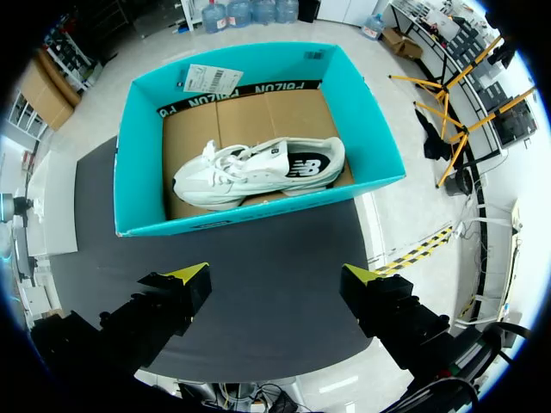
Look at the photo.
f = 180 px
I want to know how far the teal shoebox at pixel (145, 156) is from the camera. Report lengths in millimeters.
The teal shoebox at pixel (145, 156) sits about 263 millimeters away.

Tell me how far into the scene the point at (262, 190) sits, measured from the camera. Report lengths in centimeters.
About 26.2 centimeters from the camera.

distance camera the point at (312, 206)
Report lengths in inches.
I'd estimate 13.3 inches.

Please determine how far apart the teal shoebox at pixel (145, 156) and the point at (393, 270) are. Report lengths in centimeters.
That's roughly 152.2 centimeters.

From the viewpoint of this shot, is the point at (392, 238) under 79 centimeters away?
No

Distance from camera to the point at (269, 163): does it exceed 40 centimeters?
No

